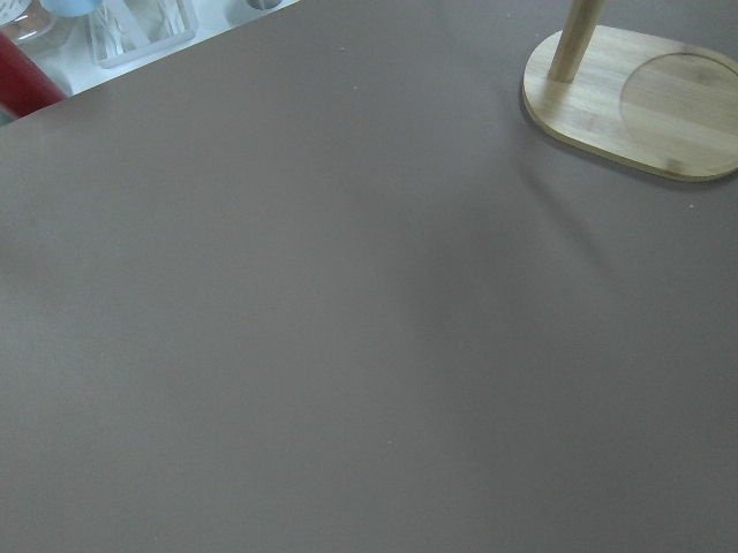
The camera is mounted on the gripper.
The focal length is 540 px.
- Guess how far the spot at pixel (428, 119) is from the lens. Round it.
- I'd estimate 0.51 meters.
- Which sits in front relative to the camera, the spot at pixel (53, 123) or the spot at pixel (298, 523)?
- Looks like the spot at pixel (298, 523).
- distance camera the spot at pixel (119, 388)
Round it.
- Close to 0.46 meters.
- How far from the camera would you say the spot at pixel (121, 490) is? Round it.
- Approximately 0.44 meters.
- Range to the spot at pixel (313, 469)? Round it.
- Roughly 0.43 meters from the viewpoint.
- If I drew a straight line from the spot at pixel (428, 119) to the spot at pixel (53, 123), how long would it be? Round it.
- About 0.38 meters, straight-line.
- how far away is the spot at pixel (661, 148) from the camera in this shot
Round it.
- The camera is 0.48 meters from the spot at pixel (661, 148).
